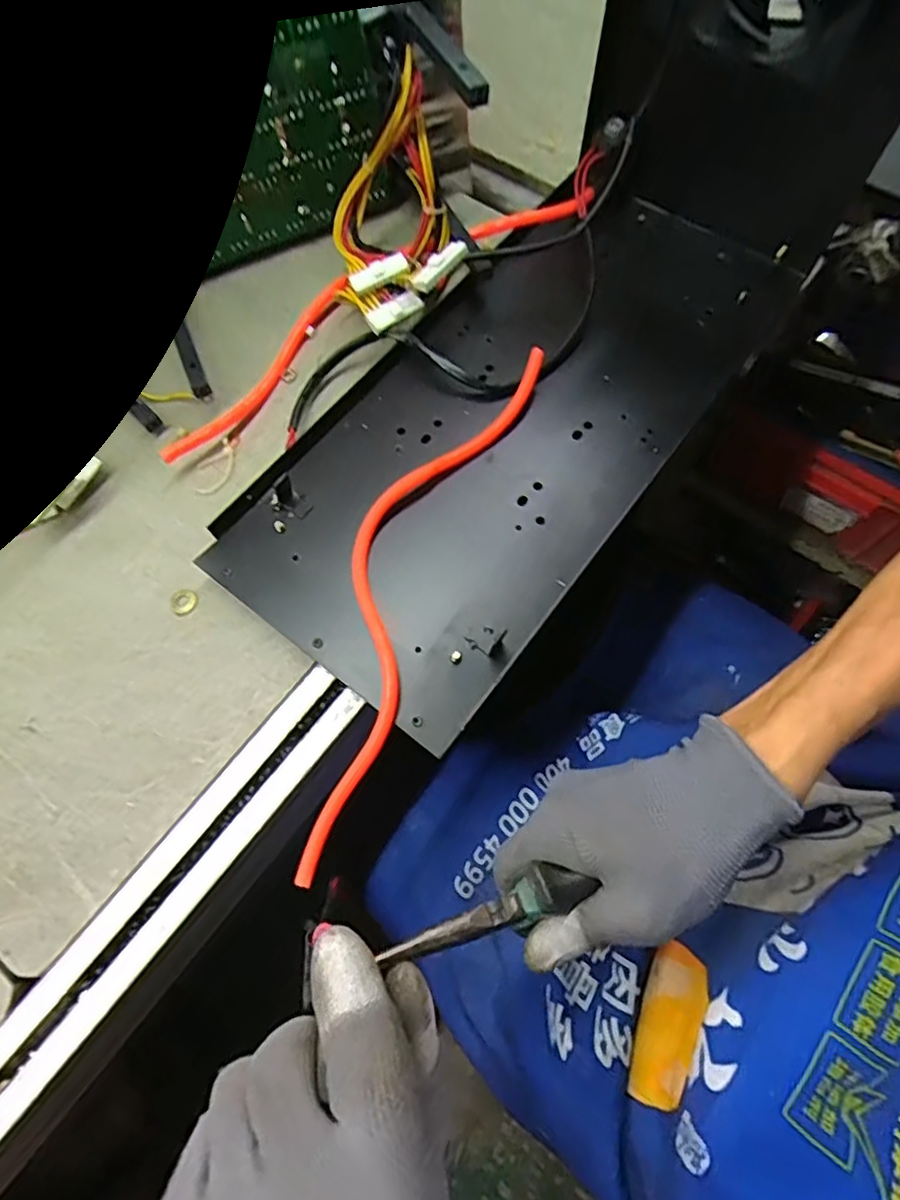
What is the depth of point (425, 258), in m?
0.384
